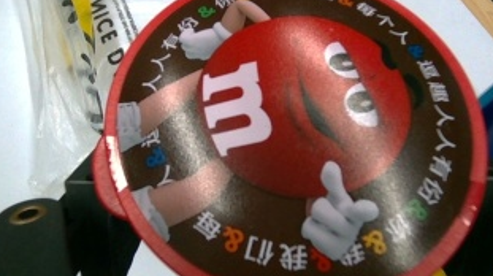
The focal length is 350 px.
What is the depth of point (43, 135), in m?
0.210
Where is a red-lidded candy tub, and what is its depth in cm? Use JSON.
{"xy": [294, 130], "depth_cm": 5.1}
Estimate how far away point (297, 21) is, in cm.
6.0
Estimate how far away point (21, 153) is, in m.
0.245
